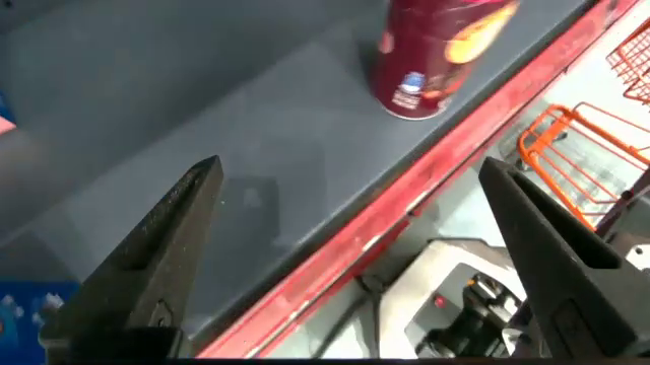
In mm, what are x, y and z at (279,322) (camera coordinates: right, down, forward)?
(-33, 92, 223)

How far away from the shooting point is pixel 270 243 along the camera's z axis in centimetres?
21.5

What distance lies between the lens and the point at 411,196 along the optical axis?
0.245 meters

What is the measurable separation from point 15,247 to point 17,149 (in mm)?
69

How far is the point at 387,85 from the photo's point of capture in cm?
22.3

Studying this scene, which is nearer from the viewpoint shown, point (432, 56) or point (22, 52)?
point (432, 56)

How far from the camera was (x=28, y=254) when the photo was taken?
205mm

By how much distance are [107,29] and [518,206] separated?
307mm

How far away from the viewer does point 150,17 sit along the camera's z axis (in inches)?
10.24

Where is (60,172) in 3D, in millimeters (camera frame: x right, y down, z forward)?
(-183, -9, 220)

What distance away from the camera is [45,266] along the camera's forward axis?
204 millimetres

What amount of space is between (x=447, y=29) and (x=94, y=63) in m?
0.250

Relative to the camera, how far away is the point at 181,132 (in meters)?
0.233

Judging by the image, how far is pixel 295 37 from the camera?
263 mm

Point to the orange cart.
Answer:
(536,150)

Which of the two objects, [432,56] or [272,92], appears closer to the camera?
[432,56]

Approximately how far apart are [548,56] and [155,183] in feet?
1.033

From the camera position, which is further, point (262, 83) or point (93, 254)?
point (262, 83)
